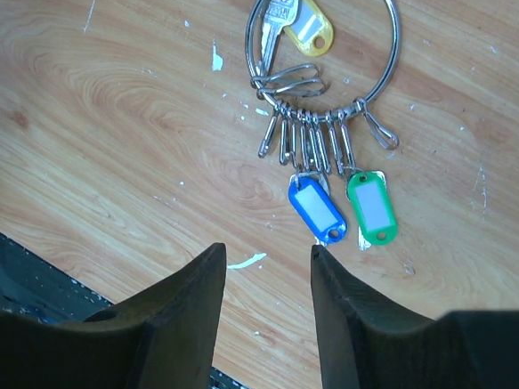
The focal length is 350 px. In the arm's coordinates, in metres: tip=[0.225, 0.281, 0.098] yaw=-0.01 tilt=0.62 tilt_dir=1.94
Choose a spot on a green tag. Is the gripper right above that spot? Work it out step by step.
Green tag: pixel (371, 205)
Going straight down, the gripper lands at: (303, 203)
Offset right in the image ≈ 0.042 m
Offset up in the image ≈ 0.001 m
Image right, in the arm's axes = (cos(yaw), sin(yaw)) = (cos(-0.01), sin(-0.01)) = (1.000, -0.010)
Image up, in the arm's axes = (-sin(yaw), cos(yaw)) = (0.010, 1.000)
Move = offset right × image right + offset up × image up = 0.042 × (1.000, -0.010) + 0.001 × (0.010, 1.000) = (0.042, 0.001) m
Goal = tip + move = (0.225, 0.281) + (0.042, 0.001) = (0.267, 0.282) m
Distance to move = √(0.042² + 0.001²) = 0.042 m
Lined up (within 0.02 m)? 0.042 ≥ 0.02, so no
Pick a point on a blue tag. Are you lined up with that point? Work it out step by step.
Blue tag: pixel (317, 208)
Going straight down, the gripper lands at: (303, 203)
Offset right in the image ≈ 0.008 m
Offset up in the image ≈ -0.003 m
Image right, in the arm's axes = (cos(yaw), sin(yaw)) = (cos(-0.01), sin(-0.01)) = (1.000, -0.010)
Image up, in the arm's axes = (-sin(yaw), cos(yaw)) = (0.010, 1.000)
Move = offset right × image right + offset up × image up = 0.008 × (1.000, -0.010) + (-0.003) × (0.010, 1.000) = (0.008, -0.003) m
Goal = tip + move = (0.225, 0.281) + (0.008, -0.003) = (0.233, 0.278) m
Distance to move = √(0.008² + (-0.003)²) = 0.009 m
Lined up (within 0.02 m)? 0.009 < 0.02, so yes
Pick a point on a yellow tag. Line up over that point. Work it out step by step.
Yellow tag: pixel (308, 28)
Going straight down, the gripper lands at: (303, 203)
Offset right in the image ≈ 0.001 m
Offset up in the image ≈ 0.102 m
Image right, in the arm's axes = (cos(yaw), sin(yaw)) = (cos(-0.01), sin(-0.01)) = (1.000, -0.010)
Image up, in the arm's axes = (-sin(yaw), cos(yaw)) = (0.010, 1.000)
Move = offset right × image right + offset up × image up = 0.001 × (1.000, -0.010) + 0.102 × (0.010, 1.000) = (0.002, 0.102) m
Goal = tip + move = (0.225, 0.281) + (0.002, 0.102) = (0.227, 0.383) m
Distance to move = √(0.002² + 0.102²) = 0.102 m
Lined up already (within 0.02 m)? 0.102 ≥ 0.02, so no
